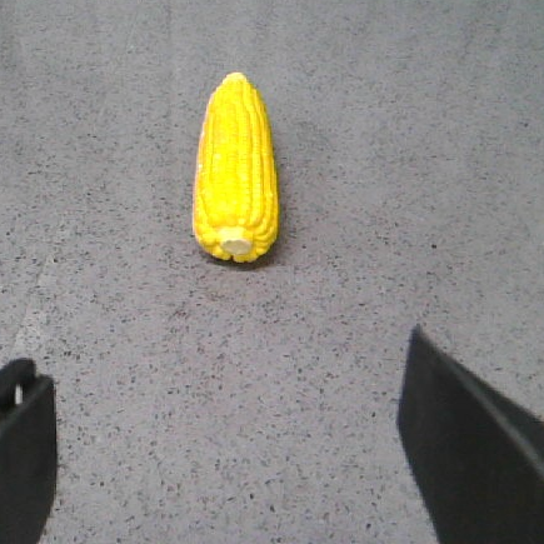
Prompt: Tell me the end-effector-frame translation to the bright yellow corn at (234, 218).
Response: right by 0.7cm / down by 4.4cm / forward by 22.6cm

